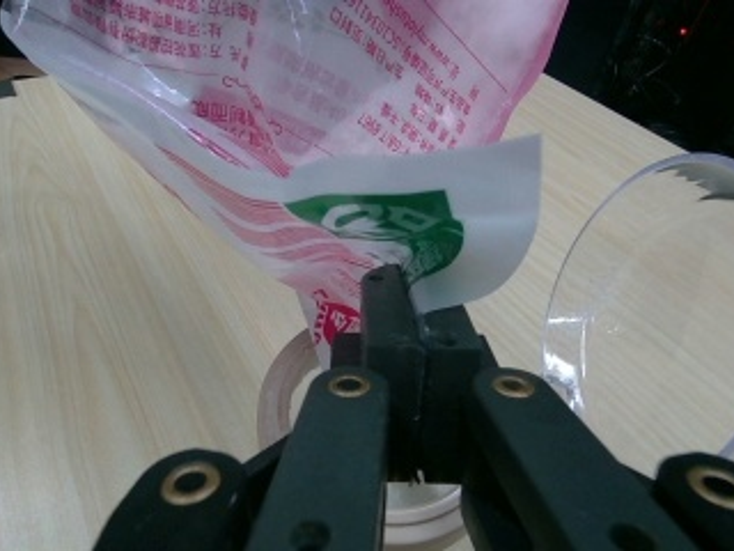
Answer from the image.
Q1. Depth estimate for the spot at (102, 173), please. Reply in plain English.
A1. Around 0.375 m.

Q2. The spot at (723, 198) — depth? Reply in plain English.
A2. It's 0.123 m away.

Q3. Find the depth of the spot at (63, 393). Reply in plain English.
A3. That's 0.248 m.

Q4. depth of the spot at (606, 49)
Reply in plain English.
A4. Roughly 1.442 m.

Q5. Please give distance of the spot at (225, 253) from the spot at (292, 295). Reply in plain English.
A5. Close to 0.058 m.

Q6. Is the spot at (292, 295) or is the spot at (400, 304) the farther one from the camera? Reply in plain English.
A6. Looks like the spot at (292, 295).

